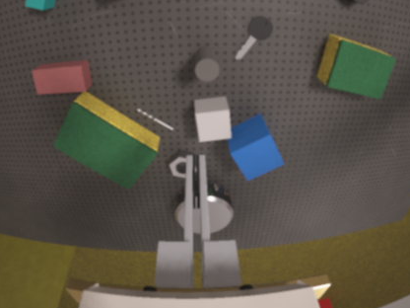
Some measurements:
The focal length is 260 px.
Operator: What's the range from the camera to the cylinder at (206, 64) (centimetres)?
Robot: Approximately 22.7 cm.
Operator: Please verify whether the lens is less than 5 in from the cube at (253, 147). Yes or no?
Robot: no
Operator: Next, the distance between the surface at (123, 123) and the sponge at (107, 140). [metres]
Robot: It comes to 0.028 m.
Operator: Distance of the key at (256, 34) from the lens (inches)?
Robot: That's 10.0 in.
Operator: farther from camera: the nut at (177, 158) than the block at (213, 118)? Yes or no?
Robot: yes
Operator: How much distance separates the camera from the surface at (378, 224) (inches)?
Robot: Around 19.4 in.
